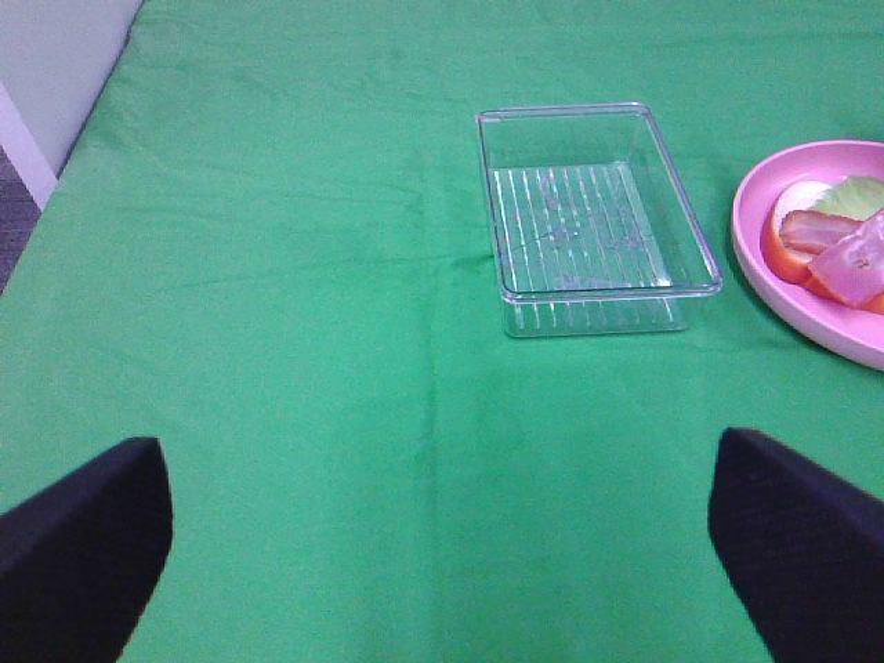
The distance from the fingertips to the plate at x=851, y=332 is 41 cm.
